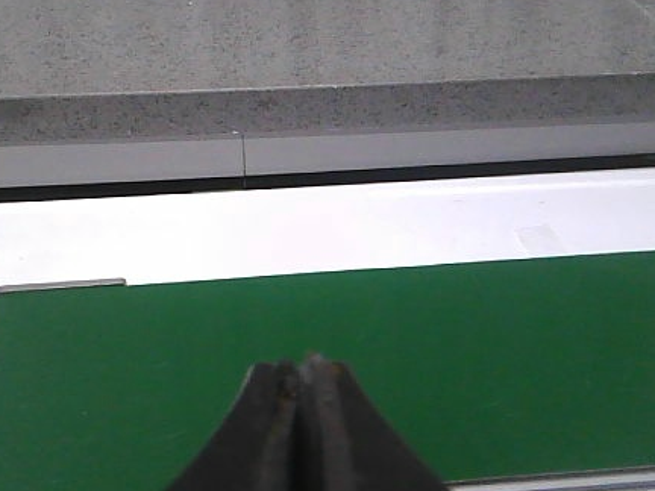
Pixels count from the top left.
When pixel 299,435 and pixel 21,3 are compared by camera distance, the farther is pixel 21,3.
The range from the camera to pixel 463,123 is 61.7 centimetres.
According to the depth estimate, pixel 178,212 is 60.8 centimetres from the camera.
